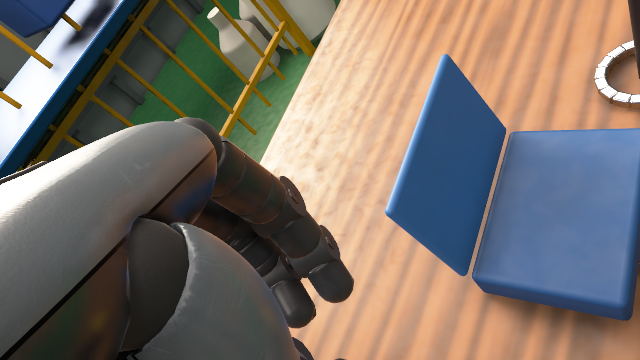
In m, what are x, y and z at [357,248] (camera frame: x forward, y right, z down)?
(0.740, 0.059, 0.108)

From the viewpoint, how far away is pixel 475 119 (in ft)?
1.93

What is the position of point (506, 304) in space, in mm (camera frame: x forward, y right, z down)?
(568, 226, 151)

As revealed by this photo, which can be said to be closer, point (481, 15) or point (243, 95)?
point (481, 15)

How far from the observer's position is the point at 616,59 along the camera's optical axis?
65.2 centimetres

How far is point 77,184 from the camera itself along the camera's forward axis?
0.262ft

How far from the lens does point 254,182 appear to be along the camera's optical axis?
5.93 inches

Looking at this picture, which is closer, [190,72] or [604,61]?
[604,61]

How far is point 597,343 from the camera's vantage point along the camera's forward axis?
0.50 metres

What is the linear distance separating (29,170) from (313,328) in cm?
65.4

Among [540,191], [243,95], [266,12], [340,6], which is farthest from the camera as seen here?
[266,12]

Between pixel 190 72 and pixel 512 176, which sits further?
pixel 190 72

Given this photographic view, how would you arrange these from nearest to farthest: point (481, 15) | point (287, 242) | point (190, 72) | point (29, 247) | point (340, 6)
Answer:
point (29, 247), point (287, 242), point (481, 15), point (340, 6), point (190, 72)

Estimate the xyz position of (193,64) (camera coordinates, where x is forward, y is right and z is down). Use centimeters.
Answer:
(376.0, -101.4, -92.6)

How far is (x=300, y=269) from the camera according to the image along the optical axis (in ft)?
0.59

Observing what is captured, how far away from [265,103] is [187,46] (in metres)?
1.86

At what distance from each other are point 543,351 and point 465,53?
1.727 ft

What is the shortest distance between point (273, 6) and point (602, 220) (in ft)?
7.66

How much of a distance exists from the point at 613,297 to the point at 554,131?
0.738 feet

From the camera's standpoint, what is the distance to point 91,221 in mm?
74

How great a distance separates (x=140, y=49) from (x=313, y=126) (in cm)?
346.7

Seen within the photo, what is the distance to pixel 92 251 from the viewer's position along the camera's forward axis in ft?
0.23

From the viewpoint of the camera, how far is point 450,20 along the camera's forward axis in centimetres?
91.3
